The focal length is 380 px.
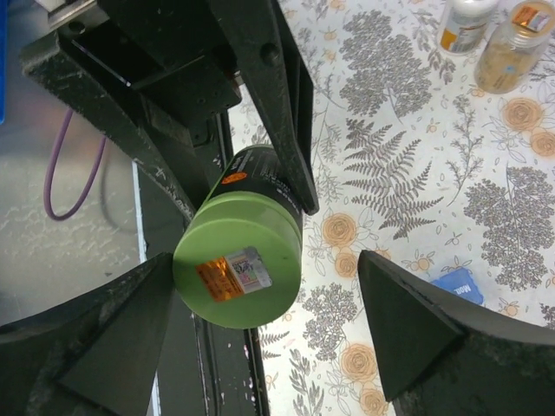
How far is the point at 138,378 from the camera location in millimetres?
106

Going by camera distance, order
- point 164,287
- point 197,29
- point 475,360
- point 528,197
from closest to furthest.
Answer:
point 475,360
point 164,287
point 197,29
point 528,197

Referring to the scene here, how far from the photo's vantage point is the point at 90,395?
7.8 centimetres

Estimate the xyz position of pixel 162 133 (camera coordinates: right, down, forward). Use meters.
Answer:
(-0.058, -0.037, 0.189)

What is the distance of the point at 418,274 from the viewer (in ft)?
1.351

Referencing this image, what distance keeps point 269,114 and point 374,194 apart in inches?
11.76

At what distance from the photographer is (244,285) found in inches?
5.56

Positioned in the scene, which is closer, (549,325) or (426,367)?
(426,367)

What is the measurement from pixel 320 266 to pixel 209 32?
31.8 centimetres

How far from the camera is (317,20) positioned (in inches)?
19.72

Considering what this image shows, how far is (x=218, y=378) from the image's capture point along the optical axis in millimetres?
437

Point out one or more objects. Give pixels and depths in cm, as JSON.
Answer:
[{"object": "green cap", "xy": [239, 260], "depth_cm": 13.7}]

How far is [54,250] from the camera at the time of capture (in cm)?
52.3

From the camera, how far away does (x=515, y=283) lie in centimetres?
38.8

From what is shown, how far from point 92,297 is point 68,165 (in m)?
0.527

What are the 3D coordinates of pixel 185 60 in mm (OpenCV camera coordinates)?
(-43, -69, 175)

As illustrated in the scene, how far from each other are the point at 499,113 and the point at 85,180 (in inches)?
21.25

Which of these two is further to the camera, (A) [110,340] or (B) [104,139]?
(B) [104,139]
